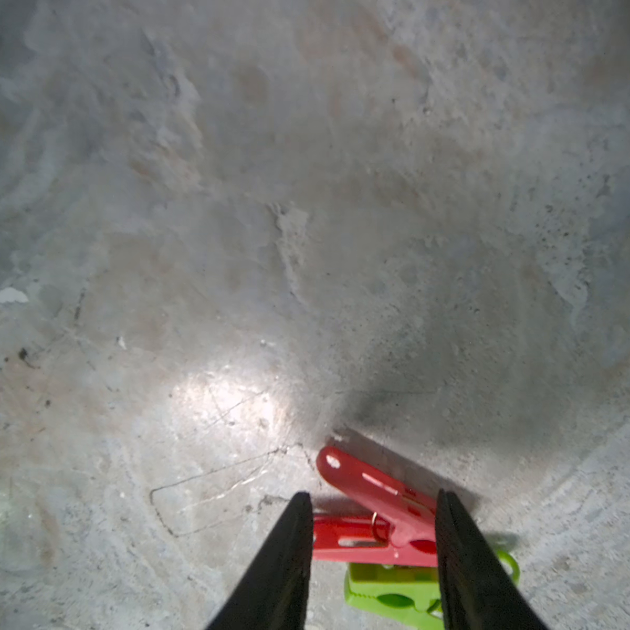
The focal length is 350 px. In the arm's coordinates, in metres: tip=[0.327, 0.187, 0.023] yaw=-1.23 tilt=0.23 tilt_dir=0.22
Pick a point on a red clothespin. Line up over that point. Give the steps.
Red clothespin: at (371, 541)
Going straight down, the gripper lands at: (363, 483)
Offset right in the image: about 0.002 m
Offset up in the image: about -0.020 m
Image right, in the arm's axes = (cos(yaw), sin(yaw)) = (cos(-1.23), sin(-1.23)) = (0.334, -0.942)
Image up, in the arm's axes = (-sin(yaw), cos(yaw)) = (0.942, 0.334)
Move = offset right * image right + offset up * image up = 0.002 * (0.334, -0.942) + (-0.020) * (0.942, 0.334) = (-0.018, -0.009) m
Goal = tip + move = (0.327, 0.187) + (-0.018, -0.009) = (0.309, 0.178) m
Distance to move = sqrt((-0.018)^2 + (-0.009)^2) = 0.02012 m
Lined up before the move (within 0.02 m)? 0.02012 >= 0.02, so no
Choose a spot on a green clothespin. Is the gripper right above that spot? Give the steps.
Green clothespin: at (388, 595)
Going straight down, the gripper lands at: (363, 483)
Offset right in the image: about 0.008 m
Offset up in the image: about -0.040 m
Image right, in the arm's axes = (cos(yaw), sin(yaw)) = (cos(-1.23), sin(-1.23)) = (0.334, -0.942)
Image up, in the arm's axes = (-sin(yaw), cos(yaw)) = (0.942, 0.334)
Move = offset right * image right + offset up * image up = 0.008 * (0.334, -0.942) + (-0.040) * (0.942, 0.334) = (-0.035, -0.021) m
Goal = tip + move = (0.327, 0.187) + (-0.035, -0.021) = (0.292, 0.166) m
Distance to move = sqrt((-0.035)^2 + (-0.021)^2) = 0.041 m
Lined up (within 0.02 m)? 0.041 >= 0.02, so no
